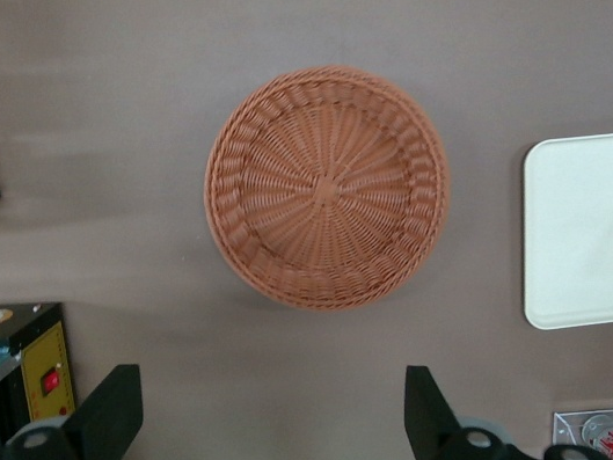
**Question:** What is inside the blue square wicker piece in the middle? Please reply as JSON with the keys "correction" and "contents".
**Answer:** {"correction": "The wicker piece is round and brownish-orange, not blue and square", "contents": "nothing"}

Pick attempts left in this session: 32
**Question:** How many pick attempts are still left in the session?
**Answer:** 32 pick attempts

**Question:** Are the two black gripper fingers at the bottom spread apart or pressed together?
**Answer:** Spread apart

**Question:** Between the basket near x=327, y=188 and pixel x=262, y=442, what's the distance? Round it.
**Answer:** 0.38 m

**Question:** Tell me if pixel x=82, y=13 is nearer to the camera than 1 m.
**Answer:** yes

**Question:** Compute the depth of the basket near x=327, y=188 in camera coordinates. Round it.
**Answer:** 0.58 m

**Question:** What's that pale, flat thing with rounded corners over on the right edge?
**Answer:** A white tray

